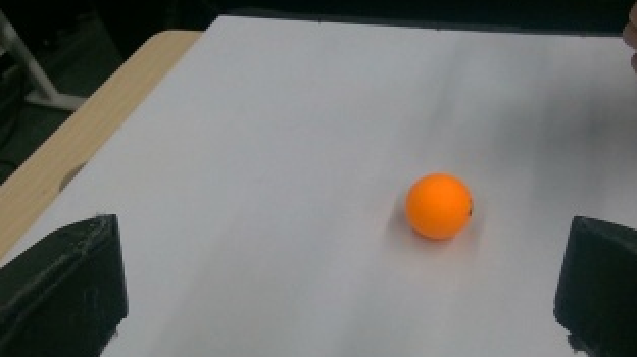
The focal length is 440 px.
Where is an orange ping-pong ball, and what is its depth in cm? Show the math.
Location: (439, 196)
Edges: (405, 206), (472, 206)
Size in pixels = 472 - 405 = 67 px
Physical size ~ 3.9 cm
Depth = focal length * physical size / size in pixels = 440 * 3.9 / 67 = 25.6 cm
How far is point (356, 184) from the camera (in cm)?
32.5
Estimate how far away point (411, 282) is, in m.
0.270
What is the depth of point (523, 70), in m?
0.374
